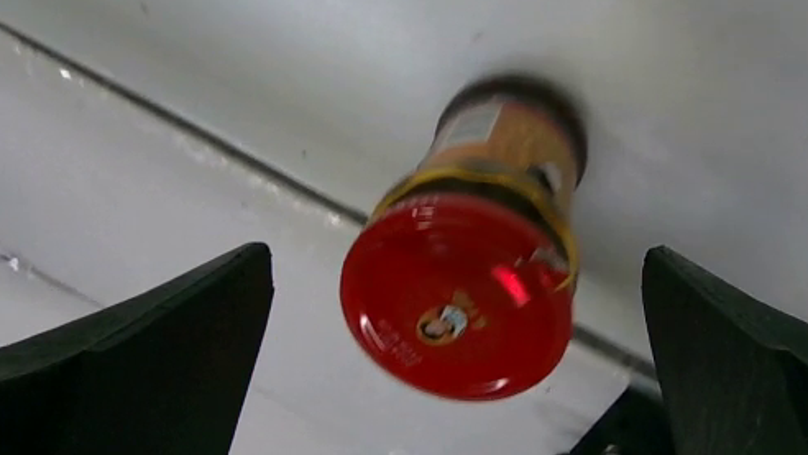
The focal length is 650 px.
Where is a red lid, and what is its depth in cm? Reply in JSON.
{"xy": [452, 301], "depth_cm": 17.2}
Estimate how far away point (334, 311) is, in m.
0.358
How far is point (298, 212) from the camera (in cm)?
33.4
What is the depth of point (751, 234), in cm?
29.4
